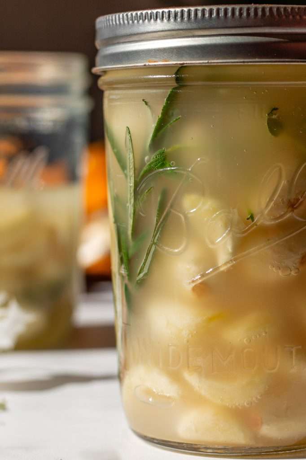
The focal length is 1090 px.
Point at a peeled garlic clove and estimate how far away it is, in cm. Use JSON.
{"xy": [229, 387], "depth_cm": 29.7}
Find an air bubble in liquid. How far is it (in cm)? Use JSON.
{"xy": [152, 397], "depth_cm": 30.7}
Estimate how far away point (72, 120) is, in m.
0.427
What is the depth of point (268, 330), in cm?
29.5
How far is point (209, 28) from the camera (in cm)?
28.4
